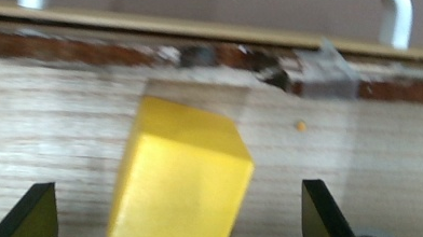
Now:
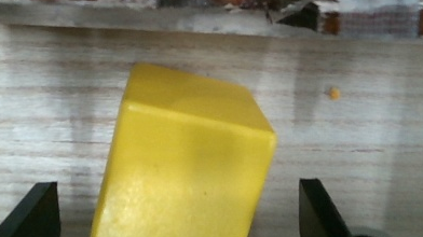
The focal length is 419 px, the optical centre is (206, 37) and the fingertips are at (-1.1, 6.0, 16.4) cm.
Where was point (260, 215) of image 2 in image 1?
[237, 223]
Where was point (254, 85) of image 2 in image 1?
[237, 117]
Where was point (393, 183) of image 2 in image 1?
[345, 200]
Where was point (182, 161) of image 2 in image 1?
[181, 180]
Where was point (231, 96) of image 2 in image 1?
[219, 127]
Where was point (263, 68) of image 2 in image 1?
[245, 104]
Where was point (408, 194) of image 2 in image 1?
[356, 209]
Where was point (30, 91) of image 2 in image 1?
[55, 114]
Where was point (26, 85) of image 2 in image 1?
[52, 110]
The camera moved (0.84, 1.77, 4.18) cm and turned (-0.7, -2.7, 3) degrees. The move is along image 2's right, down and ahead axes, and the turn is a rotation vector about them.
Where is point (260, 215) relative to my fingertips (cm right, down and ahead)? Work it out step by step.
Match in image 1: (237, 223)
Lens distortion: small
With the camera's turn undone = (237, 223) rotated by (0.7, 2.7, -3) degrees = (266, 215)
Shift in x = 266 - 260 = 6 px, too small to triangulate
Depth ~ 18.9 cm
Right of the camera = (x - centre x) * depth / focal length = (260 - 206) * 18.9 / 419 = 2.4 cm
Down from the camera = (y - centre y) * depth / focal length = (215 - 37) * 18.9 / 419 = 8.0 cm
From the fingertips = (right, down, depth) - fingertips = (2.4, 8.0, 18.9) - (-1.1, 6.0, 16.4) = (3.5, 2.0, 2.5) cm
Between the fingers? no
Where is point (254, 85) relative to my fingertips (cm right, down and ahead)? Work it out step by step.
Match in image 1: (237, 117)
Lens distortion: small
With the camera's turn undone = (237, 117) rotated by (0.7, 2.7, -3) degrees = (261, 110)
Shift in y = 110 - 85 = 25 px
Pixels from centre = 110 - 37 = 73 px
Depth = (focal length * move down - pixels from centre * move ahead) / shift = (419 * 1.77 - 73 * 4.18) / 25 = (741.63 - 305.14) / 25 = 436.49 / 25 = 17.5 cm
Right of the camera = (x - centre x) * depth / focal length = (254 - 206) * 17.5 / 419 = 2.0 cm
Down from the camera = (y - centre y) * depth / focal length = (85 - 37) * 17.5 / 419 = 2.0 cm
From the fingertips = (right, down, depth) - fingertips = (2.0, 2.0, 17.5) - (-1.1, 6.0, 16.4) = (3.1, -4.0, 1.1) cm
Between the fingers? no
